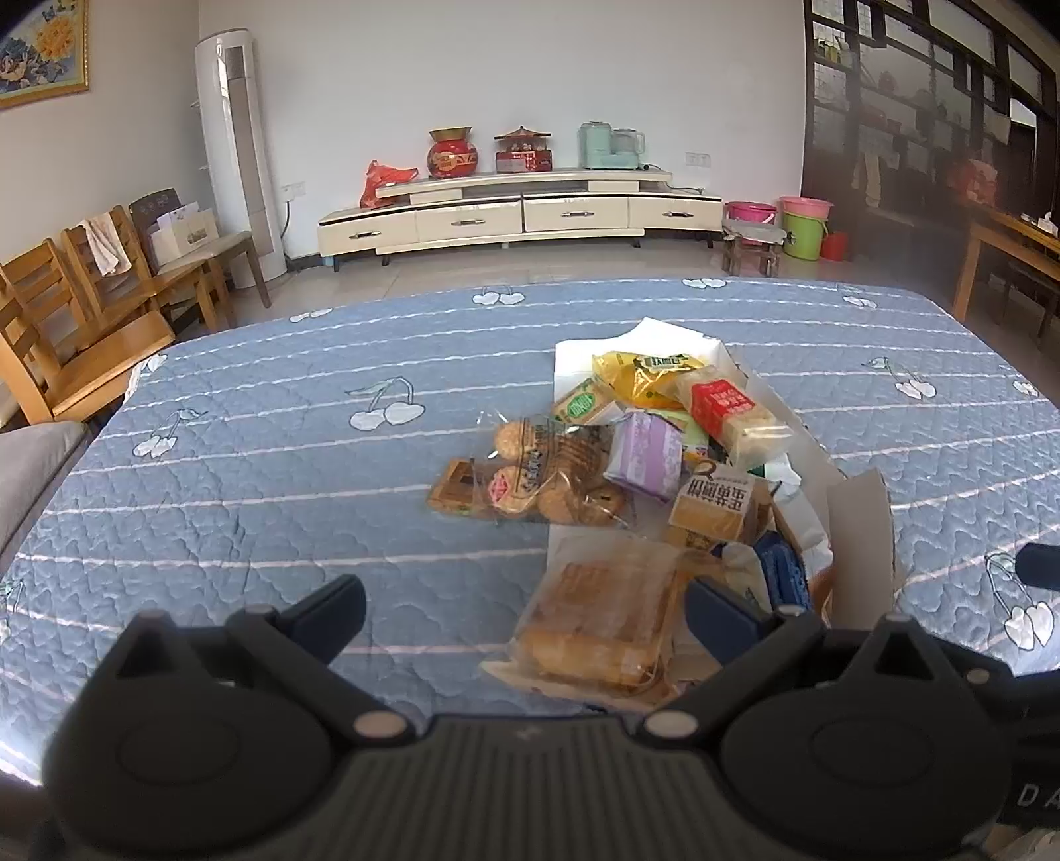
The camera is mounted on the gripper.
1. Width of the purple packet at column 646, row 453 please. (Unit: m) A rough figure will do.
About 0.04 m.
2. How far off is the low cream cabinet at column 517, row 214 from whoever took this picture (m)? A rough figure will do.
Close to 2.19 m.
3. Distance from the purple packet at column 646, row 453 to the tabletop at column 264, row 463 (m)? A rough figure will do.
Looks like 0.28 m.
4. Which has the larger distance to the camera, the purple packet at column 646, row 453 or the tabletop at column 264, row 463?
My answer is the tabletop.
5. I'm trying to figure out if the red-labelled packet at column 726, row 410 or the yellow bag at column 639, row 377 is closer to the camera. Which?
Looks like the red-labelled packet.
